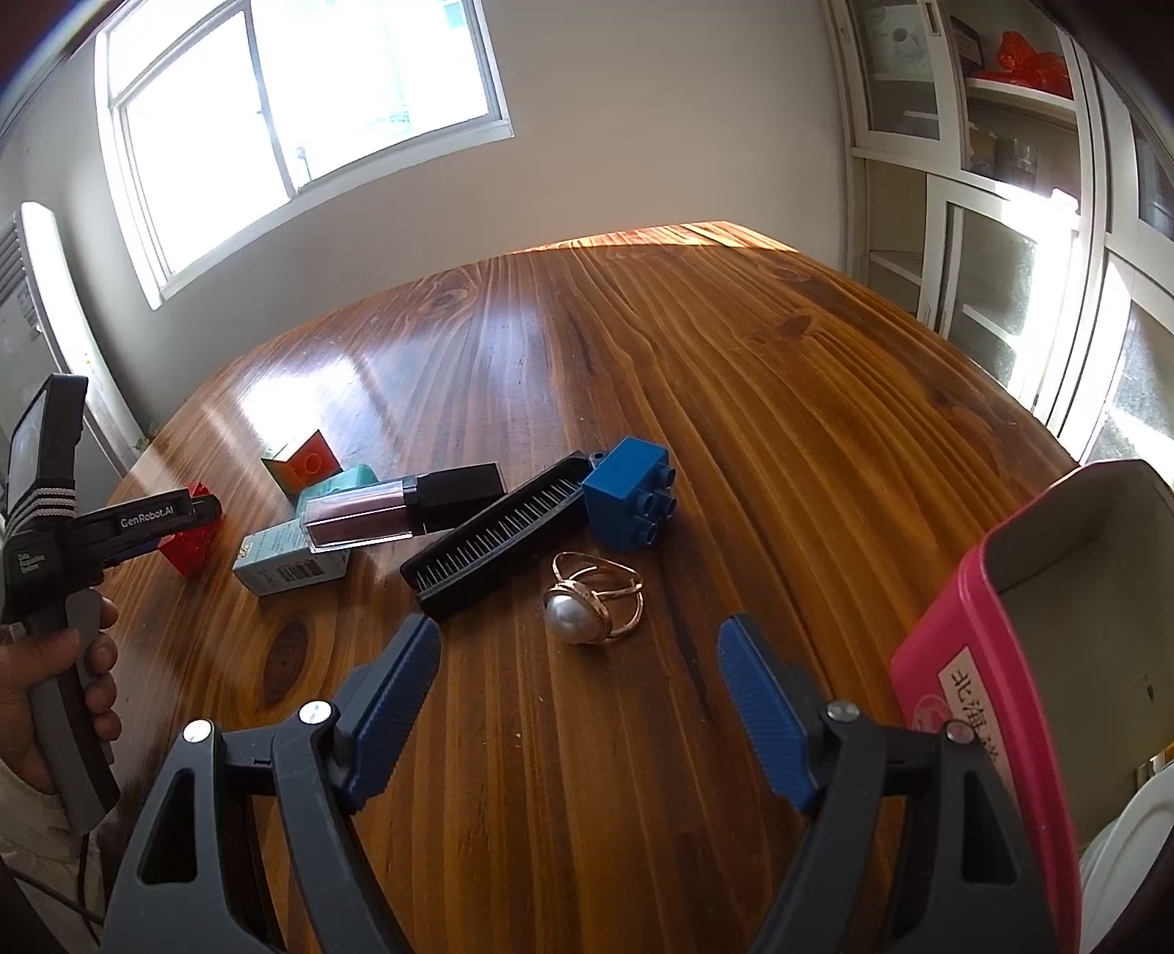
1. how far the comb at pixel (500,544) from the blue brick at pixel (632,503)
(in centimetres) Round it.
Around 5 cm, point to point.
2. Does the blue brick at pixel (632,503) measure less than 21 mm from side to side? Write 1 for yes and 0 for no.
0
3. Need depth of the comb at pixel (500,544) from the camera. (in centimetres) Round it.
I'd say 17 cm.
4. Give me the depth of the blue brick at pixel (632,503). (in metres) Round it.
0.16 m.
